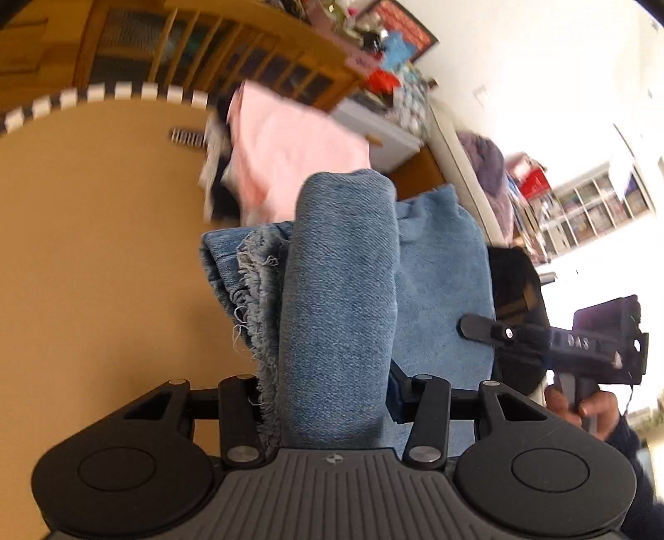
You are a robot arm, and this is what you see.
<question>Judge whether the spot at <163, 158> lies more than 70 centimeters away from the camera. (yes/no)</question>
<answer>no</answer>
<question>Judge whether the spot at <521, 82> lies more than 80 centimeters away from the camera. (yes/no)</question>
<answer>yes</answer>
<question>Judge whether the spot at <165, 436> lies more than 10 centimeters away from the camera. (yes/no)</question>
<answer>no</answer>
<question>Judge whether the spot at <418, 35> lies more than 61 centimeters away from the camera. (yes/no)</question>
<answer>yes</answer>
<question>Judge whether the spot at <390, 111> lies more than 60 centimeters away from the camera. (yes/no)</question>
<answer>yes</answer>
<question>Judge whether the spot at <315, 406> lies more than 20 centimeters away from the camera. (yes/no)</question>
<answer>no</answer>
